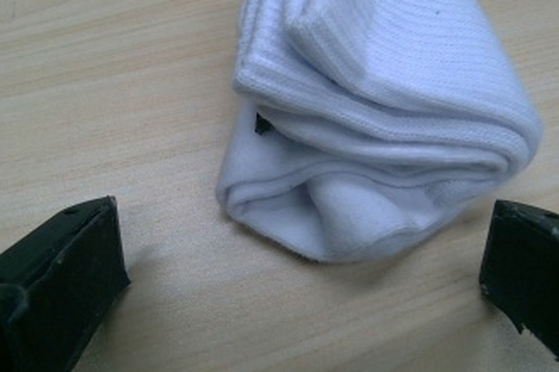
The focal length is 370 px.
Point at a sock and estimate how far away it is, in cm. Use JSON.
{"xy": [379, 118], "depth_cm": 8.0}
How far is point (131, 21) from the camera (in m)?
0.14
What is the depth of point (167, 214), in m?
0.11
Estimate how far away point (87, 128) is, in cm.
11.9
